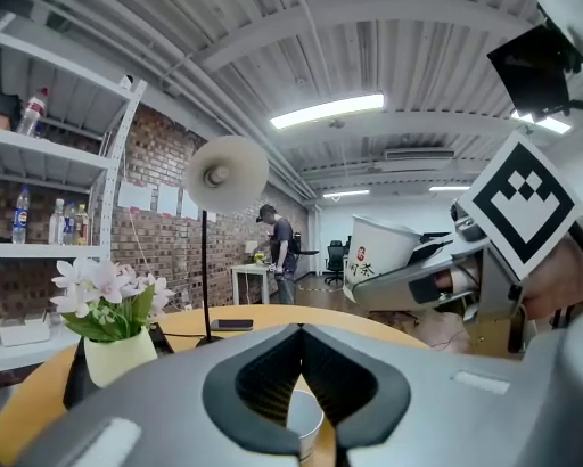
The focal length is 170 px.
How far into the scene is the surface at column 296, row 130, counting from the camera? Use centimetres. 248.0cm
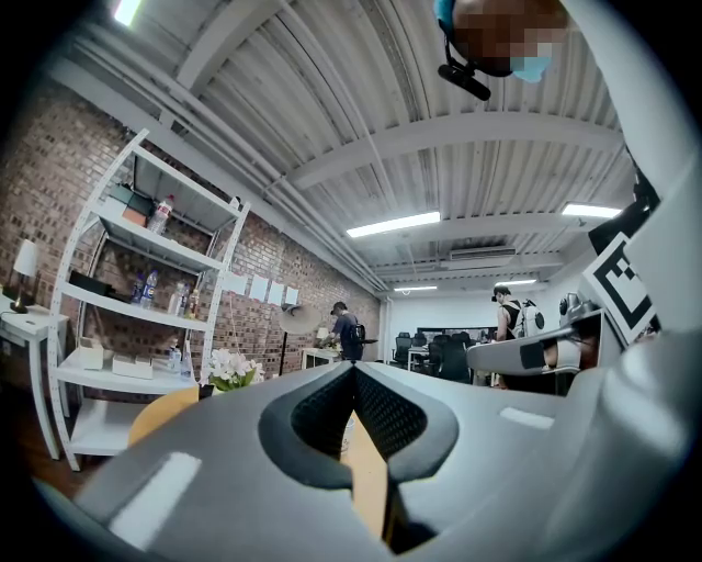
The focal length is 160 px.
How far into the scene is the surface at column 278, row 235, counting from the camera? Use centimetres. 214.4cm
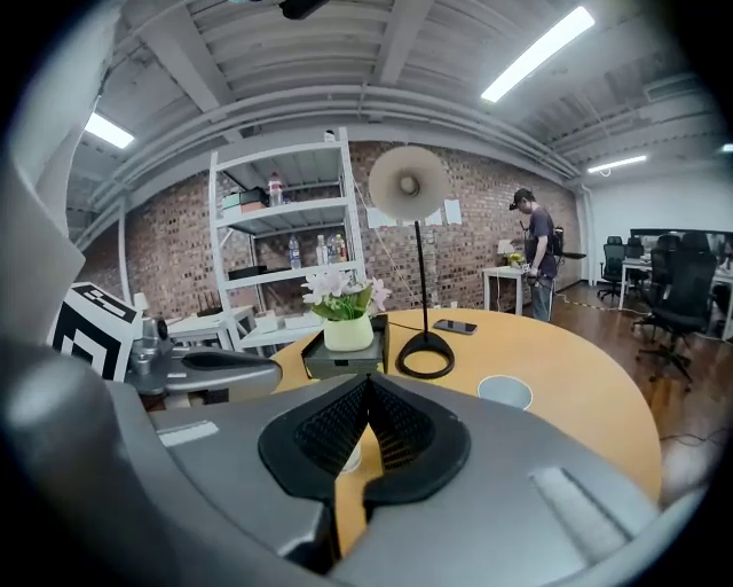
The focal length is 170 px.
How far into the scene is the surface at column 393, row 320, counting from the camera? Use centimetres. 75.3cm
